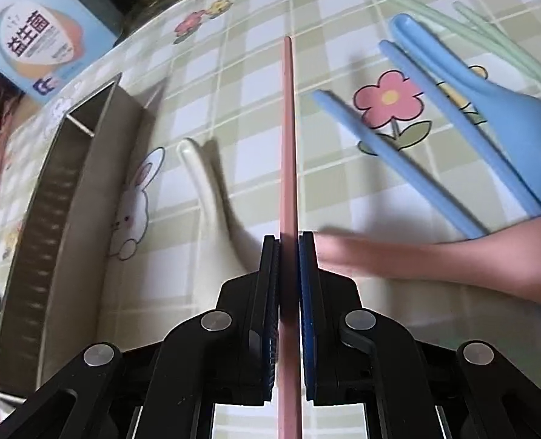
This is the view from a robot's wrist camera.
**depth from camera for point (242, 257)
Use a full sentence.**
Measured from the camera, point (242, 257) is 19.0 centimetres away.

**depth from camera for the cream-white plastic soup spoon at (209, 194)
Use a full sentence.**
Seen from the camera, the cream-white plastic soup spoon at (209, 194) lies at a depth of 21.3 centimetres.

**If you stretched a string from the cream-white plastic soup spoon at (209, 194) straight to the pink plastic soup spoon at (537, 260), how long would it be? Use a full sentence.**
The pink plastic soup spoon at (537, 260) lies at a distance from the cream-white plastic soup spoon at (209, 194) of about 16.8 centimetres.

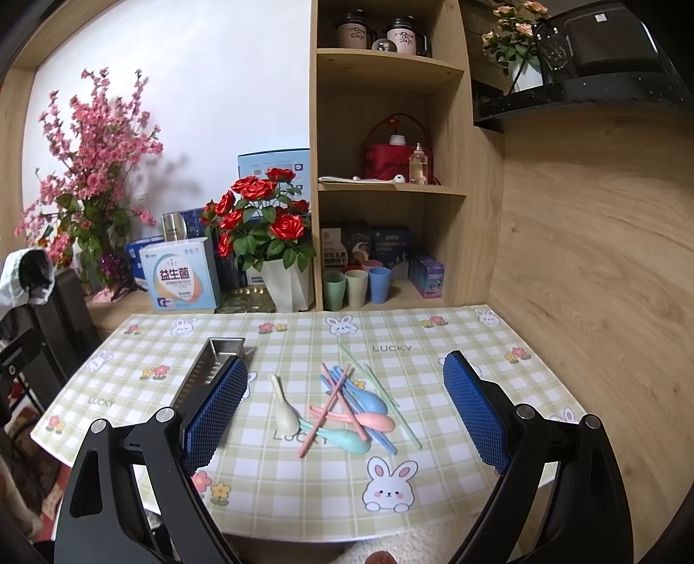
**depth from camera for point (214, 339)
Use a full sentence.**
Measured from the camera, point (214, 339) is 56.2 centimetres away.

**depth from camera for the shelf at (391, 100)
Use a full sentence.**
Seen from the camera, the shelf at (391, 100) lies at a depth of 79.6 centimetres.

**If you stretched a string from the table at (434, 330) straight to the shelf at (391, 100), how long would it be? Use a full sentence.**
The shelf at (391, 100) lies at a distance from the table at (434, 330) of about 81.1 centimetres.

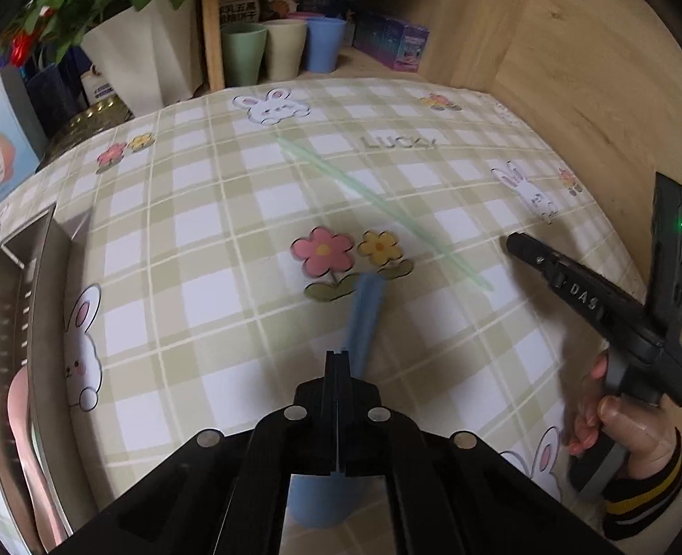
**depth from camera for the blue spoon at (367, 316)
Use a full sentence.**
Measured from the camera, the blue spoon at (367, 316) is 16.3 centimetres away.

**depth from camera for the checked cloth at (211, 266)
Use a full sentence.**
Seen from the camera, the checked cloth at (211, 266) lies at a depth of 16.7 centimetres.

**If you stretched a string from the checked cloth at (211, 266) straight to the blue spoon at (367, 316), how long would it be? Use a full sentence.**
The blue spoon at (367, 316) lies at a distance from the checked cloth at (211, 266) of about 10.4 centimetres.

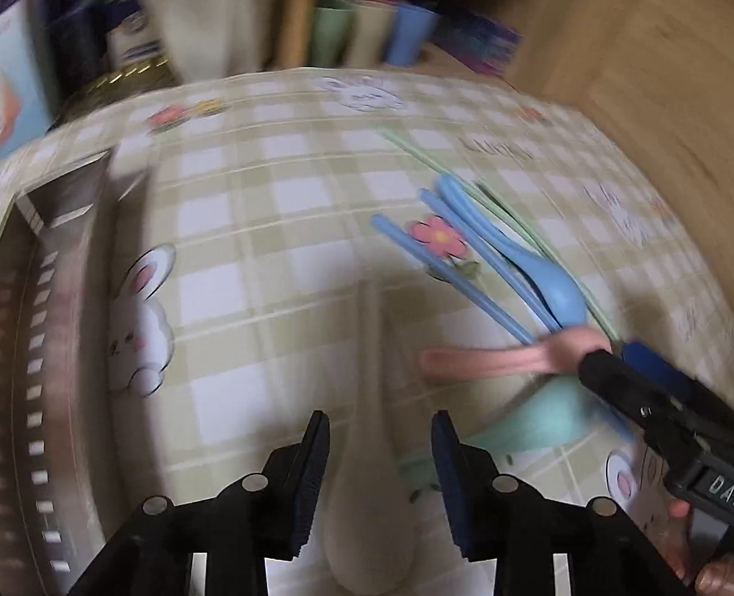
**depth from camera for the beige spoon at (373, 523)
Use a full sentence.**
Measured from the camera, the beige spoon at (373, 523) is 12.2 centimetres away.

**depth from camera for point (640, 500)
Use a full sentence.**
Seen from the camera, point (640, 500) lies at a depth of 14.1 centimetres.

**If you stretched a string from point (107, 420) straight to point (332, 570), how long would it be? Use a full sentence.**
Point (332, 570) lies at a distance from point (107, 420) of about 12.1 centimetres.

